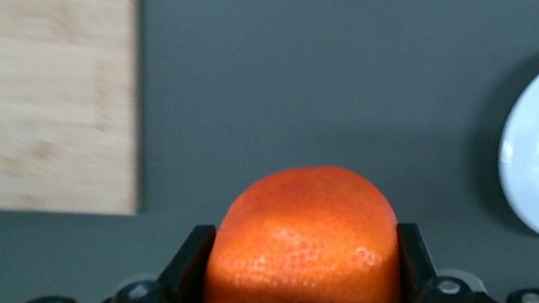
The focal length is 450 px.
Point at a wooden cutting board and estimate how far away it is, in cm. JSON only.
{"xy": [50, 143], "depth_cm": 41.6}
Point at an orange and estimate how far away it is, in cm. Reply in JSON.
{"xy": [302, 290], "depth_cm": 12.2}
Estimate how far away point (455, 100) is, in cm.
45.6
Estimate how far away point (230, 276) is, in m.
0.13
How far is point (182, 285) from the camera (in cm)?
12.4
